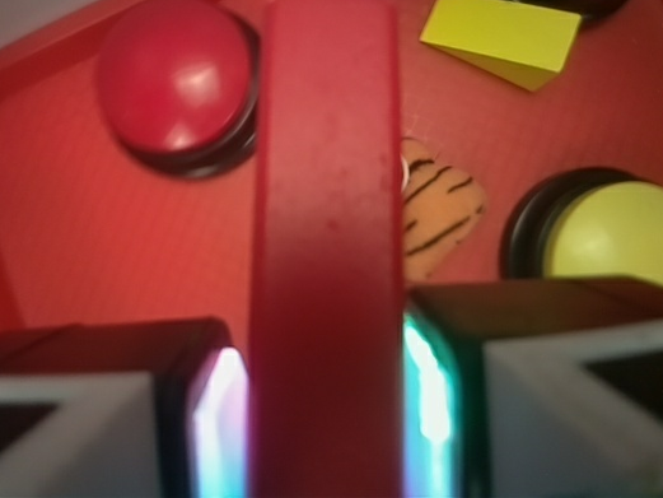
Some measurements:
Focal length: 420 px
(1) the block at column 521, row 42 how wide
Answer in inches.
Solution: Best guess: 1.2 in.
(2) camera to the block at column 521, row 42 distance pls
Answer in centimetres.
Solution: Close to 18.1 cm.
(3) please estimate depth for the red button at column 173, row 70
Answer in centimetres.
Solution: 17.8 cm, roughly.
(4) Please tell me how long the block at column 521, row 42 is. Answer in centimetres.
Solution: Roughly 6.5 cm at its longest.
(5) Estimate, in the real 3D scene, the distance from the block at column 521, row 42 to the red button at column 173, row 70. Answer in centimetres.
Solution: Around 15.2 cm, point to point.
